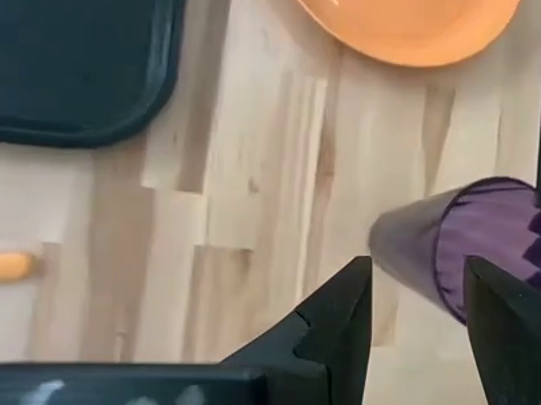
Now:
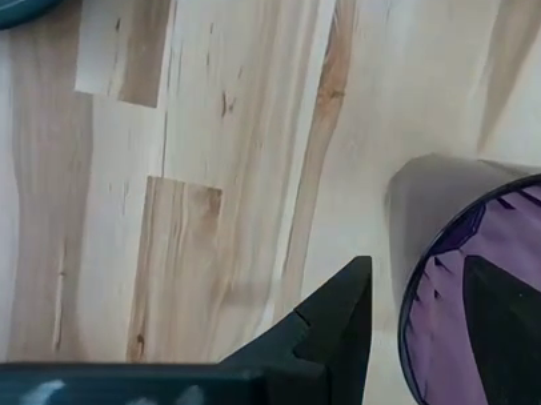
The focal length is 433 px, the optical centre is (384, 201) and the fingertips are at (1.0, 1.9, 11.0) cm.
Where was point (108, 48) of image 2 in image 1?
[168, 155]
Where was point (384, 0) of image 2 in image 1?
[354, 111]
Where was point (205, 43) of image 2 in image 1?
[238, 147]
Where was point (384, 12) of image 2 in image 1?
[355, 118]
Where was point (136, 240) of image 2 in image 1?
[185, 299]
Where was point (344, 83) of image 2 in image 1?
[333, 166]
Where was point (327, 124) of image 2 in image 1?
[324, 195]
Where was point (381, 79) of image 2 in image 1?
[357, 161]
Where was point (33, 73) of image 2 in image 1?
[111, 178]
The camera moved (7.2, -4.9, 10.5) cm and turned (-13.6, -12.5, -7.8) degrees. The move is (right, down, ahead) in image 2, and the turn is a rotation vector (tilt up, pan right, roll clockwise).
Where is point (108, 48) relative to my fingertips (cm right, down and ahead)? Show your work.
Match in image 1: (168, 155)
Lens distortion: small
With the camera's turn undone = (168, 155) rotated by (13.6, 12.5, 7.8) degrees = (282, 32)
Parallax in x = 282 − 108 = 174 px
Pixels from centre = 282 − 384 = -102 px
Depth = (focal length × move right − pixels from centre × move ahead) ÷ parallax = (433 × 7.2 − (-102) × 10.5) ÷ 174 = (3117.6 − (-1071)) ÷ 174 = 4188.6 ÷ 174 = 24.1 cm
Right of the camera ≈ -15.5 cm
Down from the camera ≈ -8.7 cm
Offset = (right, down, depth) − fingertips = (-15.5, -8.7, 24.1) − (1.0, 1.9, 11.0) = (-16.5, -10.6, 13.1) cm
Would closing now pinch that exact spot? no
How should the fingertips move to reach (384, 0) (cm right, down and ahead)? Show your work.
Match in image 1: (354, 111)
Lens distortion: small
With the camera's turn undone = (354, 111) rotated by (13.6, 12.5, 7.8) degrees = (472, -3)
Parallax in x = 472 − 384 = 88 px
Pixels from centre = 472 − 384 = 88 px
Depth = (focal length × move right − pixels from centre × move ahead) ÷ parallax = (433 × 7.2 − 88 × 10.5) ÷ 88 = (3117.6 − 924) ÷ 88 = 2193.6 ÷ 88 = 24.9 cm
Right of the camera = (x − centre x) × depth ÷ focal length = (384 − 384) × 24.9 ÷ 433 = 0.0 cm
Down from the camera = (y − centre y) × depth ÷ focal length = (0 − 201) × 24.9 ÷ 433 = -11.6 cm
Offset = (right, down, depth) − fingertips = (0.0, -11.6, 24.9) − (1.0, 1.9, 11.0) = (-1.0, -13.5, 13.9) cm
Would closing now pinch that exact spot? no
